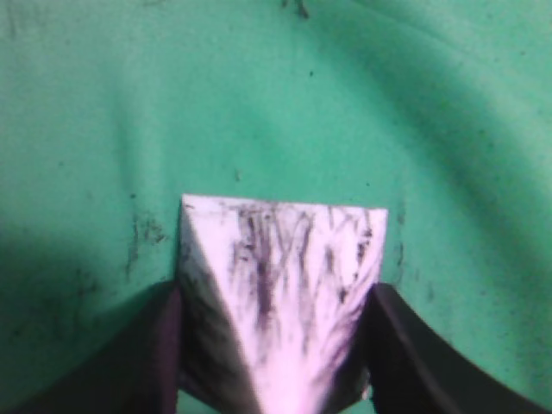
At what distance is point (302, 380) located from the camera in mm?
100

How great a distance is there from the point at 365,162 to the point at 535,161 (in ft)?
0.155

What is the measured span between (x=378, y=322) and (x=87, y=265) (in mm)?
80

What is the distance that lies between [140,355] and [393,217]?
7.6cm

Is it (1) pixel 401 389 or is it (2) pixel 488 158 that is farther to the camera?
(2) pixel 488 158

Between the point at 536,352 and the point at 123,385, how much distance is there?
0.384 ft

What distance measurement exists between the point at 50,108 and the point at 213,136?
44mm

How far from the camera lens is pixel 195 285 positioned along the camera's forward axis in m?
0.108

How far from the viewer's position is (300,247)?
0.107 metres

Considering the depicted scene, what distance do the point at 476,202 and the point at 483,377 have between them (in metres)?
0.058

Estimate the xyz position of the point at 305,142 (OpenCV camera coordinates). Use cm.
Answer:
(0.8, -1.4, 11.9)

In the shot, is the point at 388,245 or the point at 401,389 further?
the point at 388,245

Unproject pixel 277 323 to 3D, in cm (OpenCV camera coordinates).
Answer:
(0.0, 3.2, 10.2)

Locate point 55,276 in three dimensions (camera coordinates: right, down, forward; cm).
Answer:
(-6.2, 2.4, 11.9)

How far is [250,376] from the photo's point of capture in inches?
3.88

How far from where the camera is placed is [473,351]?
0.127 metres

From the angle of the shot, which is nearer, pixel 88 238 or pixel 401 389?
pixel 401 389

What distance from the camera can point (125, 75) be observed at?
116mm

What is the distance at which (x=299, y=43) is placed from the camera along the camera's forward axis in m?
0.115

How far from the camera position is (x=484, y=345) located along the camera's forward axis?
4.97 inches

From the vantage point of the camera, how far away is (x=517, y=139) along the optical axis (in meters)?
0.119
